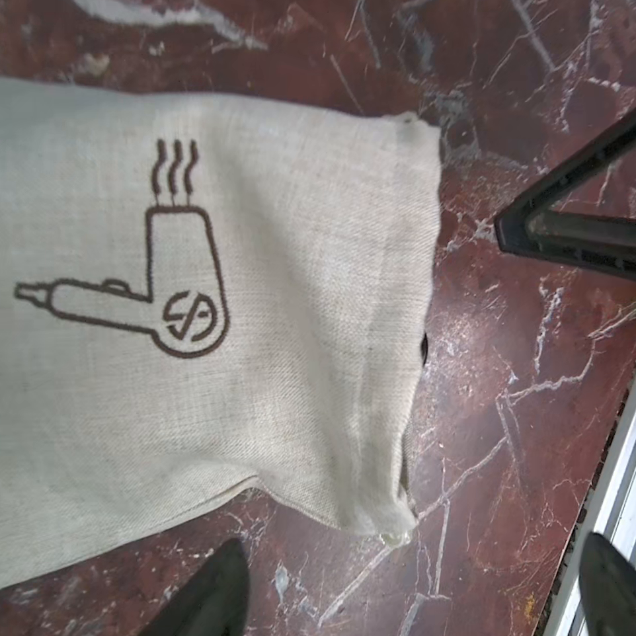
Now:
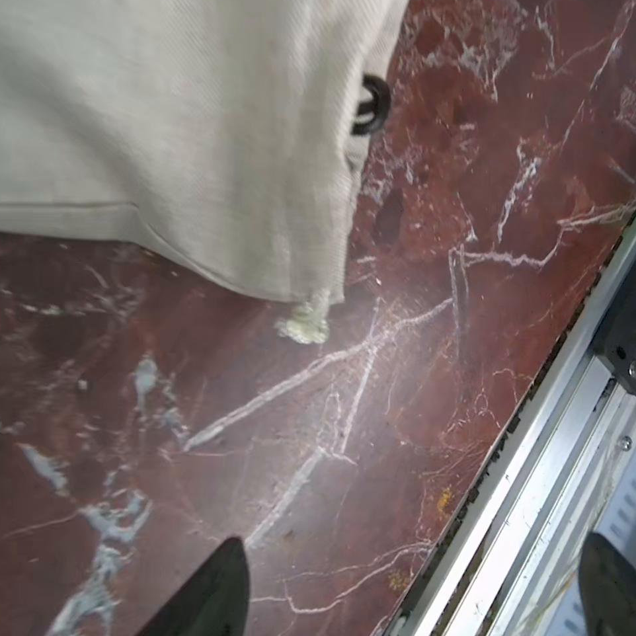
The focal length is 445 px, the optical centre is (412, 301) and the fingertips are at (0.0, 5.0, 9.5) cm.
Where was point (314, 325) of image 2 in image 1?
[398, 539]
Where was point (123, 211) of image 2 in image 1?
[250, 481]
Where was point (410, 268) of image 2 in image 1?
[465, 425]
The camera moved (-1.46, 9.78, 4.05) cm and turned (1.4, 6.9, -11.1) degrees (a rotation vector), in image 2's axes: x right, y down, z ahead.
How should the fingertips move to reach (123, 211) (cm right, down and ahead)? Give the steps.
In image 1: (250, 481)
Lens distortion: small, but non-square pixels can throw off triangulation
Depth ≈ 15.1 cm
Right of the camera ≈ -9.8 cm
Down from the camera ≈ -2.8 cm
From the fingertips = (right, down, depth) - fingertips = (-9.8, -2.8, 15.1) - (0.0, 5.0, 9.5) = (-9.8, -7.8, 5.6) cm
Between the fingers? no
